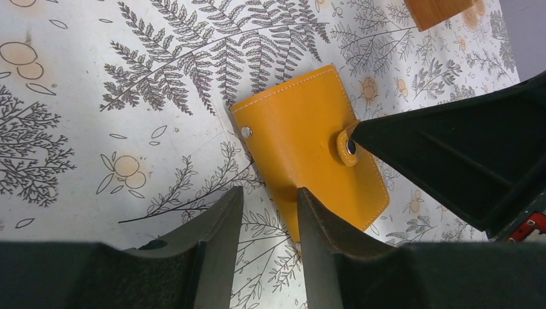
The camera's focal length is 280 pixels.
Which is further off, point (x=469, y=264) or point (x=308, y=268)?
point (x=308, y=268)
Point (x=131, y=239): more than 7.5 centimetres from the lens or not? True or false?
true
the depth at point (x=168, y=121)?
about 13.8 centimetres
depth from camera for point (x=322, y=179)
about 16.3 centimetres
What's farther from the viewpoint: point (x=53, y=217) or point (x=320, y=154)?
point (x=320, y=154)
